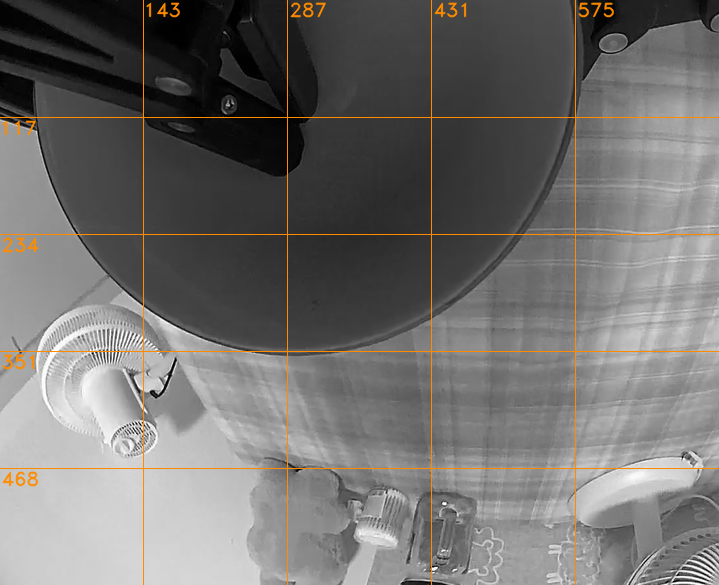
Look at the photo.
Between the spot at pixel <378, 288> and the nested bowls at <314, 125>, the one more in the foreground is the spot at pixel <378, 288>.
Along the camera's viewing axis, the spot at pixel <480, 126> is 8.1 cm out.
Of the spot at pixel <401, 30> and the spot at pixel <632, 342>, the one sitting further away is the spot at pixel <632, 342>.
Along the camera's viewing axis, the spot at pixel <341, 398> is 39.1 cm out.
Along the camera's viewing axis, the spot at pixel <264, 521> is 45.9 cm out.
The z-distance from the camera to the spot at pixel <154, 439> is 61.0 cm.
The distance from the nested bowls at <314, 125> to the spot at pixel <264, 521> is 51.0 cm.
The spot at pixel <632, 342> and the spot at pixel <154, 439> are 71.0 cm apart.
